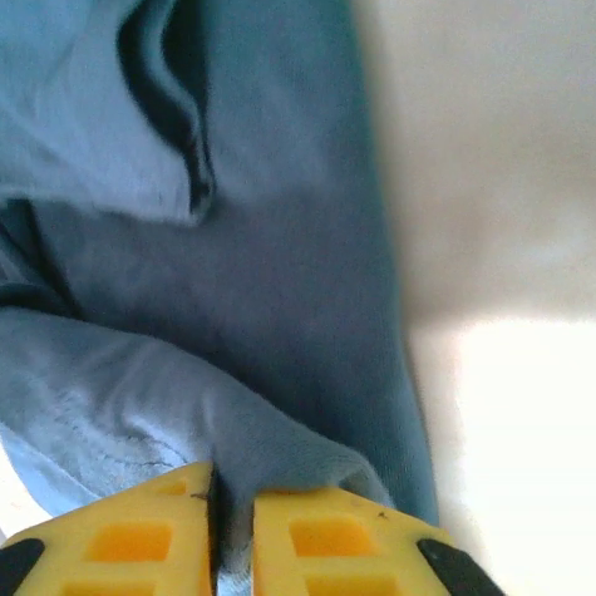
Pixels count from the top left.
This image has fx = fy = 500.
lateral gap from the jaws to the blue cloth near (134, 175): left: 21 mm
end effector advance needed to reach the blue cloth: 43 mm
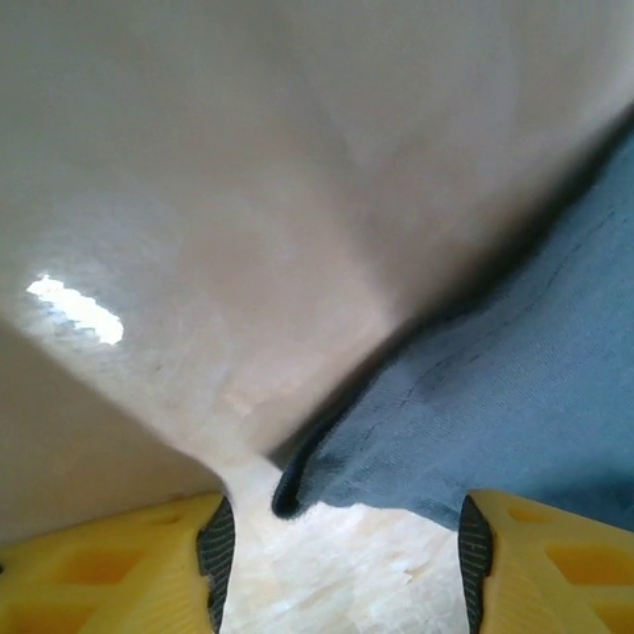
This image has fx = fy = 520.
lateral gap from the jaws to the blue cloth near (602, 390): right: 63 mm
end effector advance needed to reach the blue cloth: 38 mm
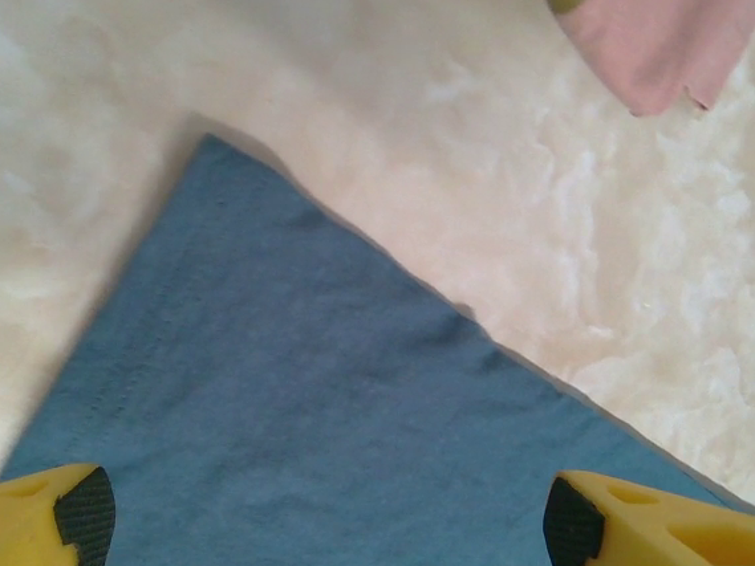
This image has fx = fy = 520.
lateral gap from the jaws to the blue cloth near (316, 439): left: 4 mm
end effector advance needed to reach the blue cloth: 65 mm
